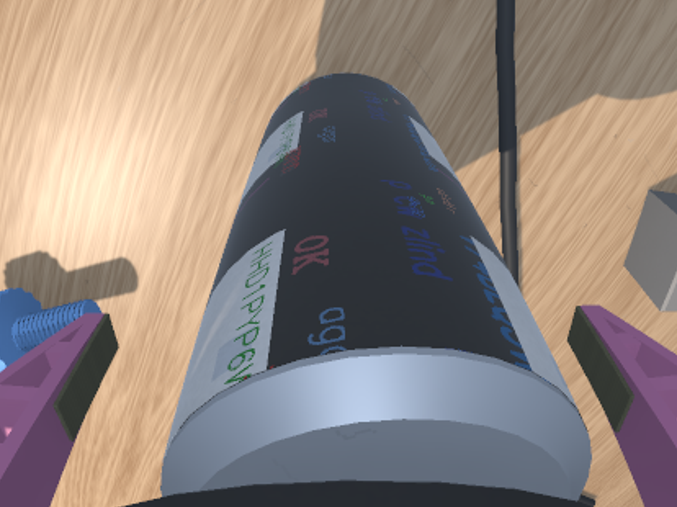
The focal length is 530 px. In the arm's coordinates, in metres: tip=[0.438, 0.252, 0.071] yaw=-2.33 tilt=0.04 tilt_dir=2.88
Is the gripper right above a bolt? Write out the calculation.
Bolt: pixel (13, 327)
Going straight down, the gripper lands at: (335, 177)
Gap right in the image ≈ -0.126 m
Gap up in the image ≈ -0.046 m
Image right, in the arm's axes = (cos(yaw), sin(yaw)) = (cos(-2.33), sin(-2.33)) = (-0.688, -0.725)
Image up, in the arm's axes = (-sin(yaw), cos(yaw)) = (0.725, -0.688)
Move = gap right × image right + gap up × image up = -0.126 × (-0.688, -0.725) + (-0.046) × (0.725, -0.688) = (0.053, 0.123) m
Goal = tip + move = (0.438, 0.252) + (0.053, 0.123) = (0.491, 0.375) m
Distance to move = √(0.053² + 0.123²) = 0.134 m
Lined up (within 0.02 m)? 0.134 ≥ 0.02, so no
